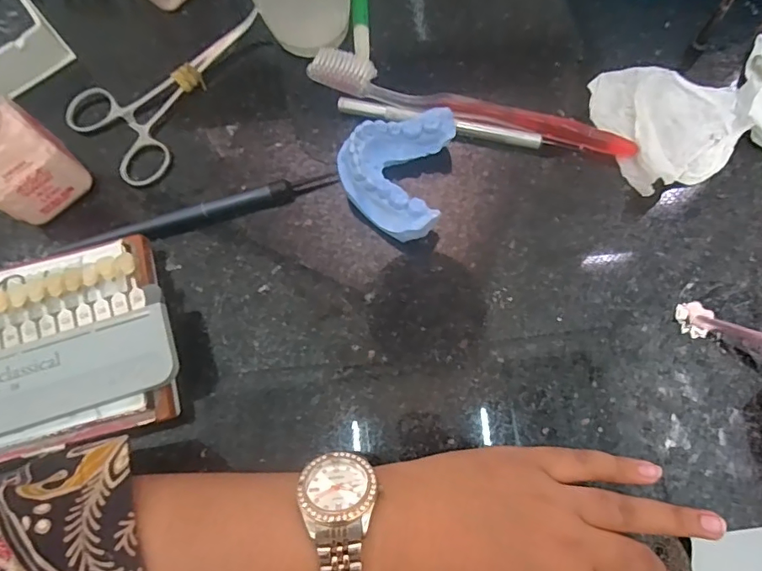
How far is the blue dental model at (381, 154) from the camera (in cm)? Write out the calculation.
Opposite edges: (402, 120), (402, 242)
Real size across the view ≈ 6.5 cm
Size in the image = 242 - 120 = 122 px
Focal length ≈ 500 px
Distance from the camera = focal length * real size / size in the image = 500 * 6.5 / 122 = 26.6 cm
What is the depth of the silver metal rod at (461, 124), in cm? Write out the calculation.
Opposite edges: (337, 103), (542, 143)
Real size across the view ≈ 11.9 cm
Size in the image = sqrt((542 - 337)^2 + (143 - 103)^2) = 209 px
Distance from the camera = focal length * real size / size in the image = 500 * 11.9 / 209 = 28.5 cm
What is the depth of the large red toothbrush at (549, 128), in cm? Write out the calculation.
Opposite edges: (312, 61), (633, 156)
Real size across the view ≈ 19.2 cm
Size in the image = sqrt((633 - 312)^2 + (156 - 61)^2) = 335 px
Distance from the camera = focal length * real size / size in the image = 500 * 19.2 / 335 = 28.7 cm
